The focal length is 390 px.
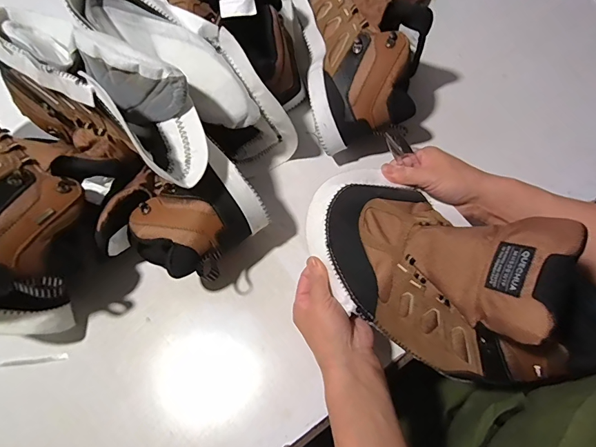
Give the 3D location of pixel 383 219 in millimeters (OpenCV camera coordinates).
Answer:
(85, -4, 381)

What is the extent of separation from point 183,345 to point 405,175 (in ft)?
1.016

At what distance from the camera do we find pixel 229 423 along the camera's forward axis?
40.5 centimetres

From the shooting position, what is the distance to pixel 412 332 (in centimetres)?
37.0

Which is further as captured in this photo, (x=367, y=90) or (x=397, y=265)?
(x=367, y=90)

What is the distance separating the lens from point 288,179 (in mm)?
517

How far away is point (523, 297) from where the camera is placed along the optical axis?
0.891 feet

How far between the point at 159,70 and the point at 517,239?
341 millimetres

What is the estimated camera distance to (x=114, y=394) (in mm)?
430

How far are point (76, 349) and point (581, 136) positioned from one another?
67.7cm

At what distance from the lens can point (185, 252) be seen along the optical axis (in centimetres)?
39.7

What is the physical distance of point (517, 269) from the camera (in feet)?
0.926

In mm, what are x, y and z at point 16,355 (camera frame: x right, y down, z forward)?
(-307, 145, 455)

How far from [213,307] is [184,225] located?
0.368 feet

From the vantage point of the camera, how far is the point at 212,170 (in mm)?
405

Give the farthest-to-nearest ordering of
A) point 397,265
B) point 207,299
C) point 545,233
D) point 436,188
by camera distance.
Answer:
1. point 207,299
2. point 436,188
3. point 397,265
4. point 545,233

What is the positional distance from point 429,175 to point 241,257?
23.5 cm

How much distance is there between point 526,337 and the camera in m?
0.267

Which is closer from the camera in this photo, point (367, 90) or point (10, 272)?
point (10, 272)

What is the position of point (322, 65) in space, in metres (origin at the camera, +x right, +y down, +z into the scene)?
(0.030, -0.189, 0.466)

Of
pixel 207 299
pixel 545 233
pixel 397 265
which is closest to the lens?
pixel 545 233

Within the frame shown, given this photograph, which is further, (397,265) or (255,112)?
(255,112)

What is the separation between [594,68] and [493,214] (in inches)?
14.28
